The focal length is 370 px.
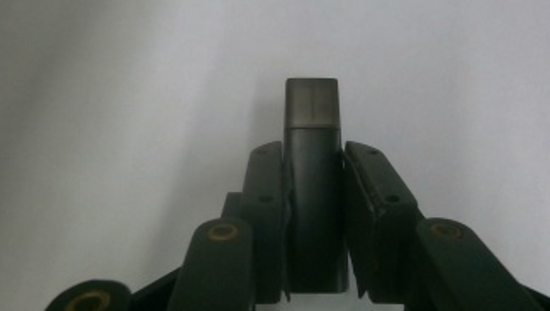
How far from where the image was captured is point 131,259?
109 millimetres

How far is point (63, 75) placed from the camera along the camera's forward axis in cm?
12.2

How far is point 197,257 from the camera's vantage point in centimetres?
6.2

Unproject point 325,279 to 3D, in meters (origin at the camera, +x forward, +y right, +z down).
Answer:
(0.088, 0.012, 0.030)

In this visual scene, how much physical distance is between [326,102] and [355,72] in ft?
0.140

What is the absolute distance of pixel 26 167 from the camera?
11.2 cm

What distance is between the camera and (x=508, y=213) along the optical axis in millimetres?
127

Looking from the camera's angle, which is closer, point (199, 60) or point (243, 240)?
point (243, 240)

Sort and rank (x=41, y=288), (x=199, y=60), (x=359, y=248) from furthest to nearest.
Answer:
(x=199, y=60)
(x=41, y=288)
(x=359, y=248)

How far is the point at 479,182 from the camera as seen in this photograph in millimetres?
129

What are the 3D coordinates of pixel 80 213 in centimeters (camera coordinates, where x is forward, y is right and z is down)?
(11.1, -5.8, 1.7)

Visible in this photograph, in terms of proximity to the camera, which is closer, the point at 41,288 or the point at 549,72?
the point at 41,288

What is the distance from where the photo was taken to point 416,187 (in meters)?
0.125

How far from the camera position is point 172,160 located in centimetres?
11.8

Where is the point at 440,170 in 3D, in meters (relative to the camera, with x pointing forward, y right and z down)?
(0.128, 0.058, 0.005)

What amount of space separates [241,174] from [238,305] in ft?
0.227

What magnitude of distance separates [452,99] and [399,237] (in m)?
0.085

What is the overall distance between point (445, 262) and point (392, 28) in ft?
0.354

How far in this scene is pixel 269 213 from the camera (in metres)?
0.074

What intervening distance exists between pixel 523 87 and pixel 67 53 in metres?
0.168

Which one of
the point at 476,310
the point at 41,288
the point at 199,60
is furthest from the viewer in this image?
the point at 199,60

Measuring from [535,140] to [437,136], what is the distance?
3.9 centimetres

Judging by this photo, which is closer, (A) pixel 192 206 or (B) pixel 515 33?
(A) pixel 192 206
